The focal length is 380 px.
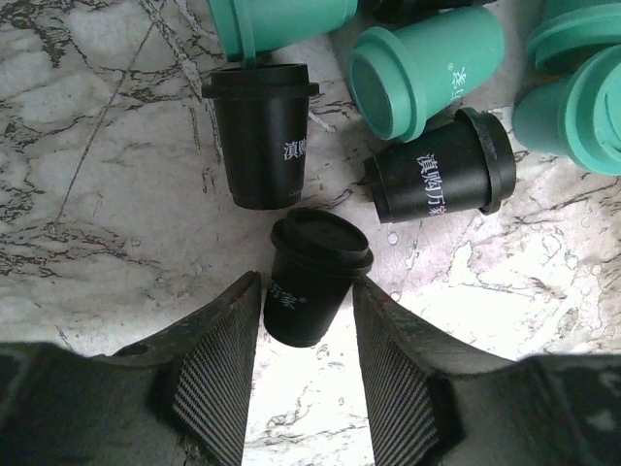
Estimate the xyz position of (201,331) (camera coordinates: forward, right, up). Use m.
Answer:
(0.088, -0.025, -0.022)

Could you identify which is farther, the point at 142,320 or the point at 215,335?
the point at 142,320

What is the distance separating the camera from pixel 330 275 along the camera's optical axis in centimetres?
12.1

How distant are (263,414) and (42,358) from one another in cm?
14.9

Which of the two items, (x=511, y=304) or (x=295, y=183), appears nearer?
(x=295, y=183)

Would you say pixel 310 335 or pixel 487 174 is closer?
pixel 487 174

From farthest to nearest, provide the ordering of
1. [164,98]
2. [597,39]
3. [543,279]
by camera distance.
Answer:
1. [543,279]
2. [164,98]
3. [597,39]

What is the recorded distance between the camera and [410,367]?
0.06 meters

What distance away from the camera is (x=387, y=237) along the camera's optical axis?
152mm

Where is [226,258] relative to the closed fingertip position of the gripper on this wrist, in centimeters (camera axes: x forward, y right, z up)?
(0.0, -2.7, 0.8)

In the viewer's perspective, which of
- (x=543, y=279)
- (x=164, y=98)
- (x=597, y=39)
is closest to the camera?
(x=597, y=39)

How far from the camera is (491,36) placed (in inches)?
4.47

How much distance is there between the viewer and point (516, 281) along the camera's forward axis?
15.9cm

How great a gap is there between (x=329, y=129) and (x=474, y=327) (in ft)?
0.34

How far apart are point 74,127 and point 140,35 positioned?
0.04m

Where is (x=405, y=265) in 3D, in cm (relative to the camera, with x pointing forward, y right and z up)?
(15.5, 3.9, -1.3)

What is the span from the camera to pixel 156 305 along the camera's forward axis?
153 mm

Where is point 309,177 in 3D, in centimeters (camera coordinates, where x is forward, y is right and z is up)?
(14.5, 0.0, 2.2)

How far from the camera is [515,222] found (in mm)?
153

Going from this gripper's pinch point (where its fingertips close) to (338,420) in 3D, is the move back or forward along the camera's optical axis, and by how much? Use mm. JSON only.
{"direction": "forward", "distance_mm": 21}

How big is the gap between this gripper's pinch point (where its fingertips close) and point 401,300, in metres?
0.05

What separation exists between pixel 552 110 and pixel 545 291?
81 millimetres

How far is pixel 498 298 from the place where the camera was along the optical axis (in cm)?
16.1

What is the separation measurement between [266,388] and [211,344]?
9.5 cm

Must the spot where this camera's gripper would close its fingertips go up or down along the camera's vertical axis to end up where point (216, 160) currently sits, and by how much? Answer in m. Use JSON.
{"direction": "up", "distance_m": 0.045}

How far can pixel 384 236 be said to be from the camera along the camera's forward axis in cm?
15.2

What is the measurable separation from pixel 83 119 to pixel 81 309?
7.4 cm
